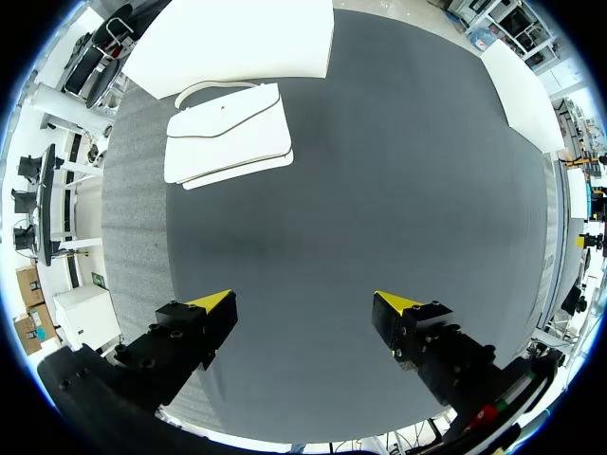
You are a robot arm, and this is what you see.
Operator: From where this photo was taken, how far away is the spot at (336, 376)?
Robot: Approximately 0.327 metres.
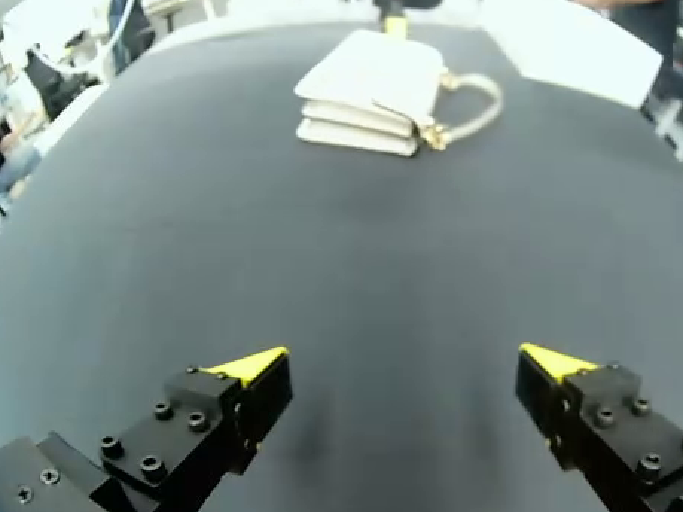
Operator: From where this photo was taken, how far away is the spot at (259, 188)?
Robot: Approximately 0.296 metres.
